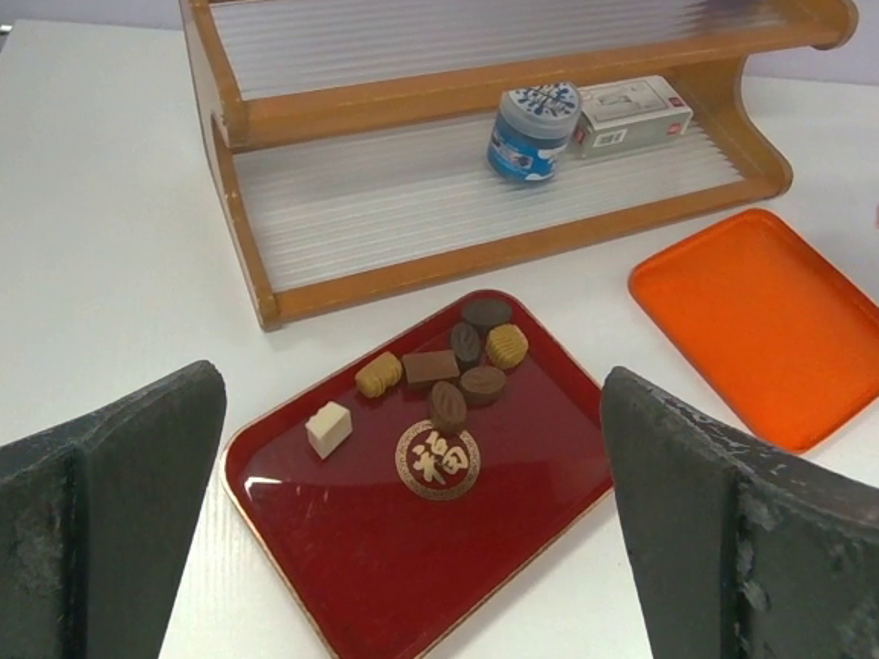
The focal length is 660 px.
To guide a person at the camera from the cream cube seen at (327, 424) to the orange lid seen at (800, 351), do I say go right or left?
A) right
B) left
A
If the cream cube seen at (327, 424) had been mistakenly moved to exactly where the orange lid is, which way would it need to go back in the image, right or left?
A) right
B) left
B
